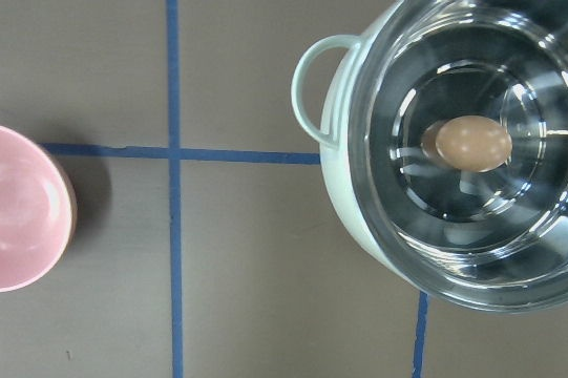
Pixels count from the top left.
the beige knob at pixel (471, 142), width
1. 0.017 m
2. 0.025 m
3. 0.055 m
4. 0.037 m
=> 3.
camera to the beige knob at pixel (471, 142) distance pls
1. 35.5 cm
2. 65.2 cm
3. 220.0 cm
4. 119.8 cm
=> 1.
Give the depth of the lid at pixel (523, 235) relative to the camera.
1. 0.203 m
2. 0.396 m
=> 2.
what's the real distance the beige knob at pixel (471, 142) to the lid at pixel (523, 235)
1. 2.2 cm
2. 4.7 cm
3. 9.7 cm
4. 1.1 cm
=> 3.
